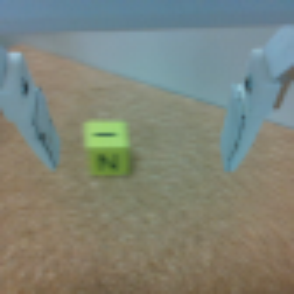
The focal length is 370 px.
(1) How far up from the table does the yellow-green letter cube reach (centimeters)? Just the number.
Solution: 3.5
